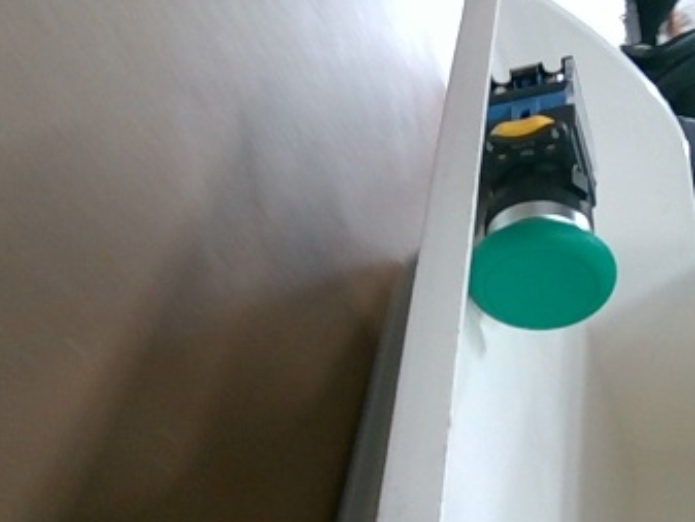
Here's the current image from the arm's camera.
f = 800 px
Q1. Kindly provide the distance between the point at 238,372 and the point at 151,320. I need it in centimetres. A rough figure will do.
A1. 4 centimetres

Q2. How much further from the lens than the point at 3,62 is the point at 225,351, in centimetres? A rough figure will do.
A2. 7 centimetres

Q3. the depth at the point at 349,44, in centimetres? A rough figure will do.
A3. 35 centimetres

Q4. Is the point at 151,320 more in the foreground than the point at 384,304? Return a boolean.
A4. true

Q5. Checking: how far is the point at 238,372 from my camera right now, in centimetres? A rough figure will do.
A5. 25 centimetres

Q6. At what distance from the camera does the point at 254,419 appear, in centimetres? A rough figure will do.
A6. 26 centimetres

